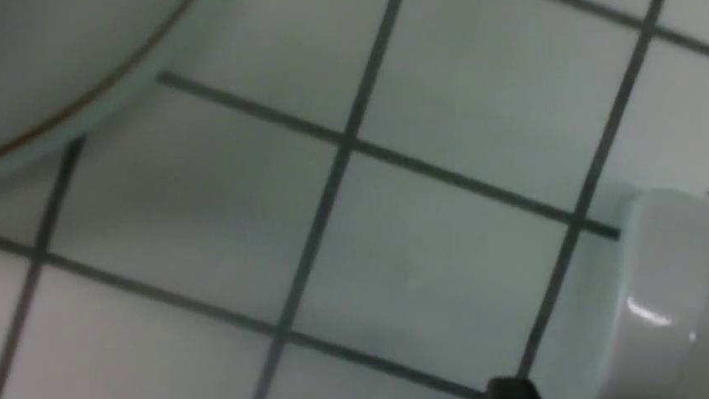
Tell me the distance from the viewpoint to pixel (268, 170).
=> Approximately 15.0 centimetres.
How far do you reckon pixel (193, 282) is from pixel (422, 97)?
=> Straight line: 5.8 centimetres.
How far does the camera sit from pixel (535, 143)?
=> 14.7 centimetres, roughly.
distance camera pixel (155, 341)
=> Looks like 15.3 centimetres.
I'm wondering how far pixel (268, 170) is from pixel (512, 181).
=> About 4.8 centimetres apart.
Say the depth of pixel (446, 28).
=> It's 14.8 centimetres away.
What distance is pixel (422, 97) from the camera at?
=> Roughly 14.8 centimetres from the viewpoint.
Please tell me the depth of pixel (512, 181) as seen from the camera.
=> It's about 14.8 centimetres away.
